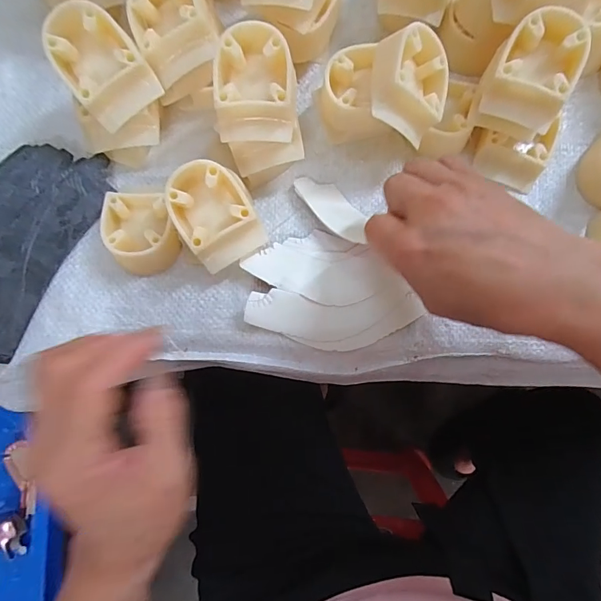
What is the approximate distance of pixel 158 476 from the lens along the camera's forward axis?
18.5 cm

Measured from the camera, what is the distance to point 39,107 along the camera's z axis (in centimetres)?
31.7

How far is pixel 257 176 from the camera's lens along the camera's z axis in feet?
0.98

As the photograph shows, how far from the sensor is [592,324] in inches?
6.72

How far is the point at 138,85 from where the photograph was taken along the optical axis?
268 millimetres

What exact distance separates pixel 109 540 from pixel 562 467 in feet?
1.53

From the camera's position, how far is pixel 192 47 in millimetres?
269

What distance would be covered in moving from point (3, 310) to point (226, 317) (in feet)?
0.46

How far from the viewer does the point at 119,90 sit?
26.4cm

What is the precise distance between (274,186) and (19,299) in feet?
0.61

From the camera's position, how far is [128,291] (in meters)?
0.28

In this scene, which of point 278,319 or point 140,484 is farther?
point 278,319

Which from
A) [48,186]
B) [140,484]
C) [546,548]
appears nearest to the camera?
[140,484]

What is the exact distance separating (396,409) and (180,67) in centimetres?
86.2

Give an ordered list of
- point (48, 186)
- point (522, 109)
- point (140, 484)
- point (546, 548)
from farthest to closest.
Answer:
point (546, 548) > point (48, 186) > point (522, 109) > point (140, 484)

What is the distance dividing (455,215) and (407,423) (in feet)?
2.78

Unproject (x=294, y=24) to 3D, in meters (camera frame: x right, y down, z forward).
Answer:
(-0.003, -0.176, 0.279)

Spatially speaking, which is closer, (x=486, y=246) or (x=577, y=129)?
(x=486, y=246)

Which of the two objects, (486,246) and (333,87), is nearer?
(486,246)

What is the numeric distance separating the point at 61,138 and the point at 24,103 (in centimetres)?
3.9

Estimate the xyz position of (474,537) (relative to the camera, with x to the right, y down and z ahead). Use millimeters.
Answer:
(179, 243, 399)

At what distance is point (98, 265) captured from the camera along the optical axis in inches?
11.27

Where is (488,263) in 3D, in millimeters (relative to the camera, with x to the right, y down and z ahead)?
(87, -16, 190)
